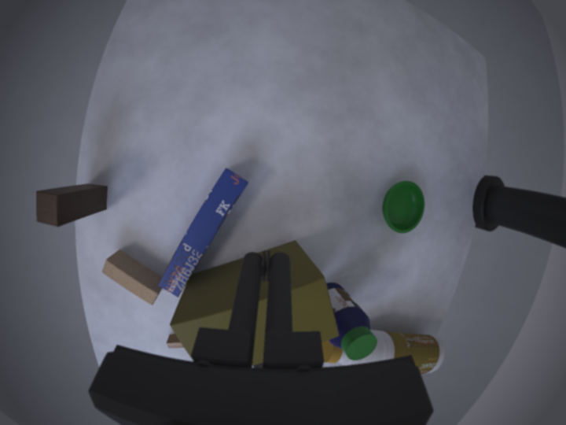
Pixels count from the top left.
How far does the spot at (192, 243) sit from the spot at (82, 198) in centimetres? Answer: 11.0
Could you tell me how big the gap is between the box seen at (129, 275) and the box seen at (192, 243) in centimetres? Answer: 0.8
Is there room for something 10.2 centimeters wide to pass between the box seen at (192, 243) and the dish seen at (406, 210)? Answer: yep
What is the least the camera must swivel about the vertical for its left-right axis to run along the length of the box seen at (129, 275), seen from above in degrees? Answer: 34
